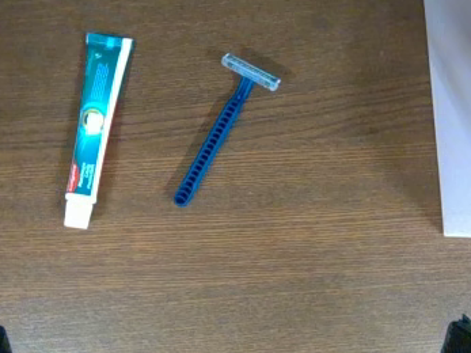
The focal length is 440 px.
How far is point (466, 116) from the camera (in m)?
0.267
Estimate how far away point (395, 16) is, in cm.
32.9
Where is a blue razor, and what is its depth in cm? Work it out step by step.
Position in the image: (254, 76)
Opposite edges: (182, 207), (253, 65)
Size in pixels = √((253 - 182)² + (207 - 65)²) = 159 px
Physical size ≈ 11.4 cm
Distance from the camera = focal length · physical size / size in pixels = 440 · 11.4 / 159 = 31.5 cm
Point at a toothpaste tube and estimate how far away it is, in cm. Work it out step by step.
Position in the image: (110, 49)
Opposite edges: (84, 229), (110, 36)
Size in pixels = √((110 - 84)² + (229 - 36)²) = 195 px
Physical size ≈ 14.4 cm
Distance from the camera = focal length · physical size / size in pixels = 440 · 14.4 / 195 = 32.5 cm
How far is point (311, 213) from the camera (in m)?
0.318
